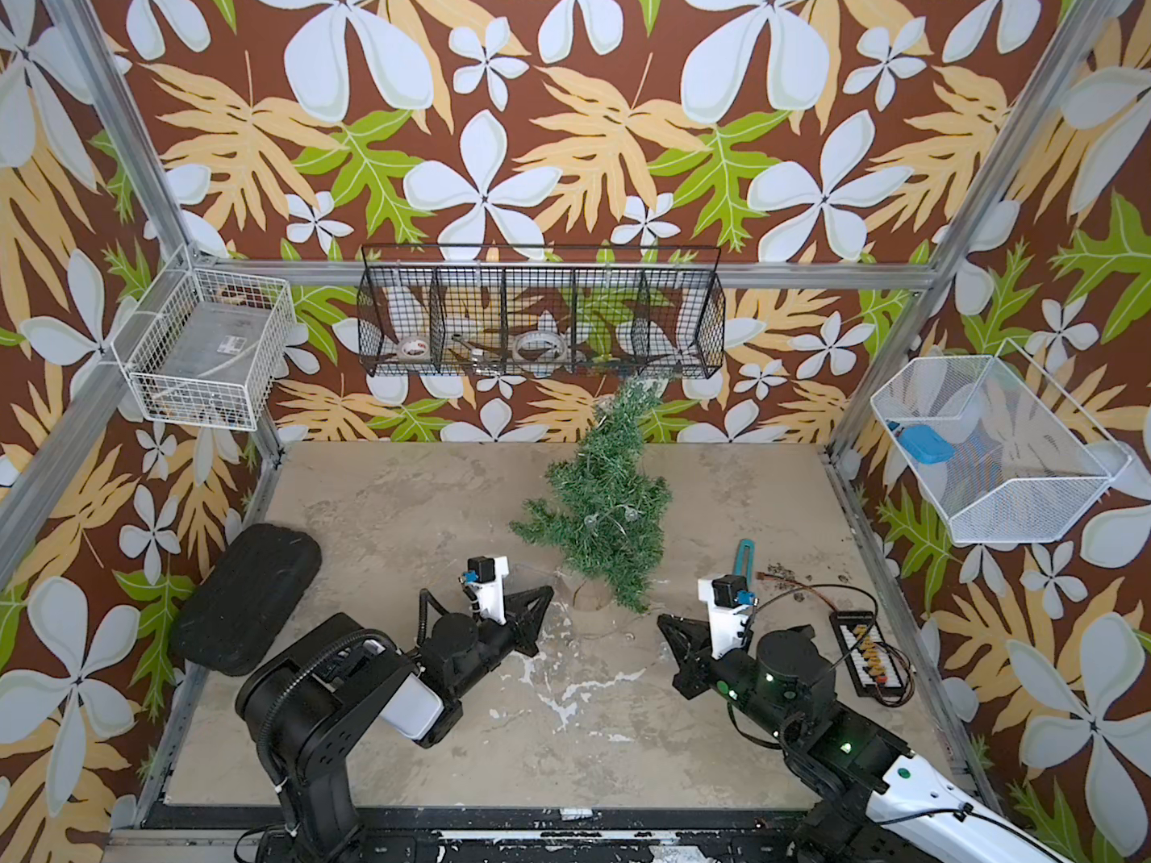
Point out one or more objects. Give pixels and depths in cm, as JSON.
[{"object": "small green christmas tree", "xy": [603, 519], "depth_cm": 78.4}, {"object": "vertical aluminium frame post", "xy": [927, 298], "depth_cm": 97.7}, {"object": "blue object in basket", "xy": [923, 441], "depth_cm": 88.1}, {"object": "black oval case", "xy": [235, 614], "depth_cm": 91.1}, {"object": "black base rail", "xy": [708, 852], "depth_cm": 77.2}, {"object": "white square wire basket", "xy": [208, 346], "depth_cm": 87.5}]
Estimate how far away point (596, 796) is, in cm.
81.7
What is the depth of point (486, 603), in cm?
80.2
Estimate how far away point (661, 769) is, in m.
0.84
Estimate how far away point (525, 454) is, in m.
1.23
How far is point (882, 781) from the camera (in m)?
0.54
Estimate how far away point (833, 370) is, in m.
1.13
